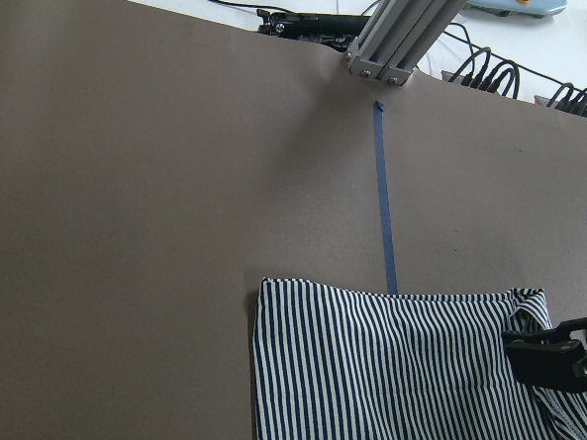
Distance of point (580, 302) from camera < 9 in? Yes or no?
no
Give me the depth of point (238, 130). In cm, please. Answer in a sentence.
From the viewpoint of this photo, point (238, 130) is 42.4 cm away.
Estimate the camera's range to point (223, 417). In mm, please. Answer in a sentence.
Point (223, 417) appears at a camera distance of 323 mm.
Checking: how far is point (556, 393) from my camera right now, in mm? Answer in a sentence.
The distance from the camera to point (556, 393) is 409 mm.
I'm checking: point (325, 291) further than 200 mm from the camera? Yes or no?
yes
